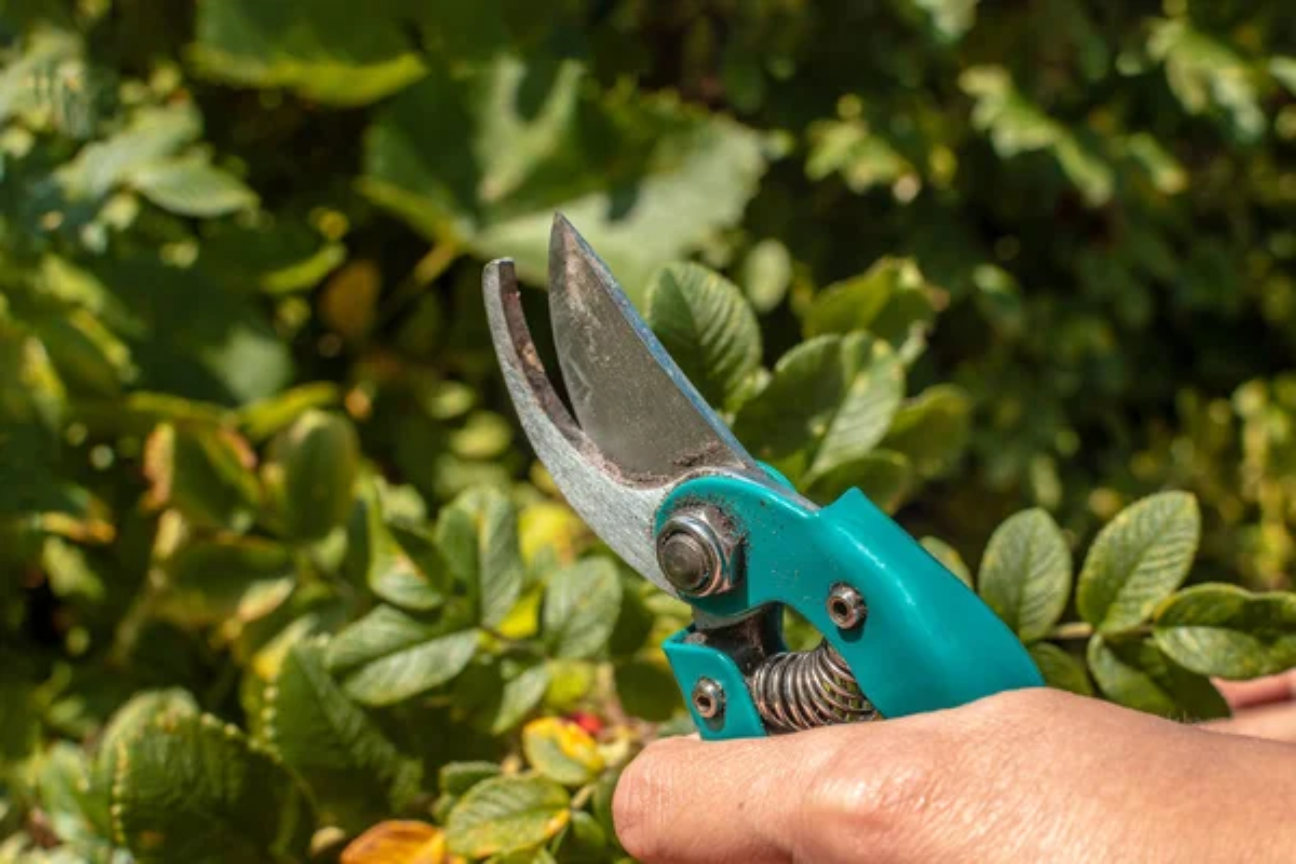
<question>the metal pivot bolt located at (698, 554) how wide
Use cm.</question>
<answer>1.8</answer>
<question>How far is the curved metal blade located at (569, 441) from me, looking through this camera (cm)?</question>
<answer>44.2</answer>
